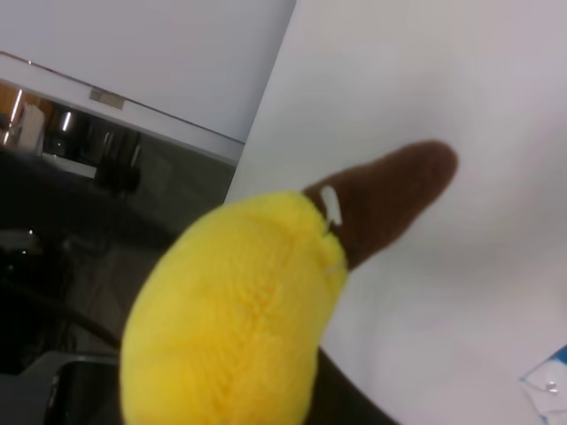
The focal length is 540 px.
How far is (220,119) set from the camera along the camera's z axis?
1049 mm

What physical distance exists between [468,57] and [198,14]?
24.64 inches

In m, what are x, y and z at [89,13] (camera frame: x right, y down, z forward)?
(-0.325, -0.344, 0.896)

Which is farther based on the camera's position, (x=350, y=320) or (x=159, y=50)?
(x=159, y=50)

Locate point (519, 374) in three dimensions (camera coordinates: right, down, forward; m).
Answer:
(0.135, 0.088, 0.321)

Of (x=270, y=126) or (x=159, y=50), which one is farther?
(x=159, y=50)

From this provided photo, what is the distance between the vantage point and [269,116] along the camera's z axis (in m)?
0.726

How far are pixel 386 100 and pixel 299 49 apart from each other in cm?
22.8

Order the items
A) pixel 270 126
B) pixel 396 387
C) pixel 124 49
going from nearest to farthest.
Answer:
pixel 396 387 < pixel 270 126 < pixel 124 49

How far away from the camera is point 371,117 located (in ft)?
1.677

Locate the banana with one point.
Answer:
[238,328]

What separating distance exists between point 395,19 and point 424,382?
0.327 meters

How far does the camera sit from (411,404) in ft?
1.270

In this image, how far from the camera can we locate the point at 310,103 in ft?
2.059

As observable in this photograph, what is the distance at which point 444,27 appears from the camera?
45.0 centimetres

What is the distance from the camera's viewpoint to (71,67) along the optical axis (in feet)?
3.084

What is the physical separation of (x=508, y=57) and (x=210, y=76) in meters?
0.689

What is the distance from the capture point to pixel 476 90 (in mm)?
407
